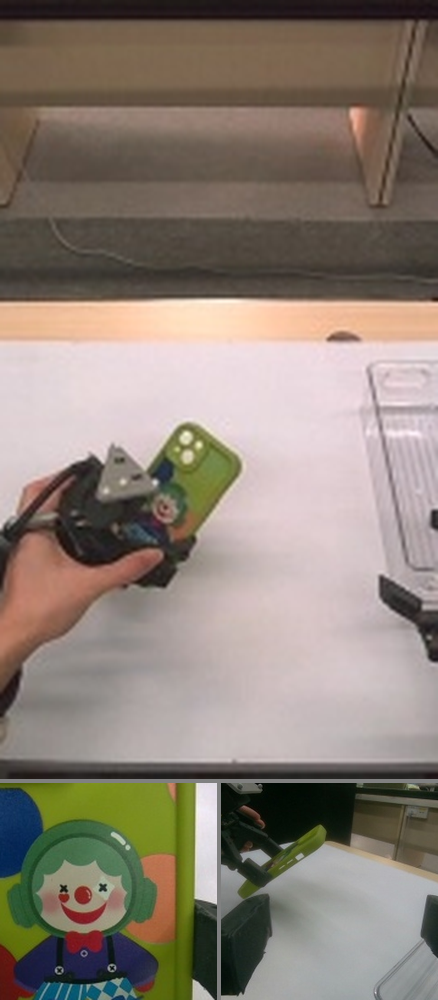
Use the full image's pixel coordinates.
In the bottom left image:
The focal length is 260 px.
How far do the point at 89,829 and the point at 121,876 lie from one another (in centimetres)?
1.6

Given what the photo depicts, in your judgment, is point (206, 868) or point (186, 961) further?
point (206, 868)

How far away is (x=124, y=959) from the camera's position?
0.263 feet

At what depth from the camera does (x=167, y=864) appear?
0.079m

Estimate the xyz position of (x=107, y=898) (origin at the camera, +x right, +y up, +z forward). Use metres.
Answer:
(0.000, -0.002, 0.076)

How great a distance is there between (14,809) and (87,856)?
24mm

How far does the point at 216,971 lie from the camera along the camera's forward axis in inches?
3.12

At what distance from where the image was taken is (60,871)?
73mm

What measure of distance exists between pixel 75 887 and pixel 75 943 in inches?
0.65

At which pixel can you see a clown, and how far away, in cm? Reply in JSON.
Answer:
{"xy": [82, 899], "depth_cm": 7.5}

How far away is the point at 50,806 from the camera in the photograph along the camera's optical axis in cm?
7.0

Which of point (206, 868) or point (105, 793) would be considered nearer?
point (105, 793)

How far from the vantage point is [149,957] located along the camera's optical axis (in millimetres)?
82

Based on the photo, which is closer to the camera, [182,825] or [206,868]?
[182,825]

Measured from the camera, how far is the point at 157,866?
0.078 metres

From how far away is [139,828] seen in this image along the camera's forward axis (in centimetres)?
7.6

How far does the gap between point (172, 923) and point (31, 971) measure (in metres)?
0.044

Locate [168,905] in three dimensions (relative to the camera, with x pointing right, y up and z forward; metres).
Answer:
(0.017, -0.004, 0.081)
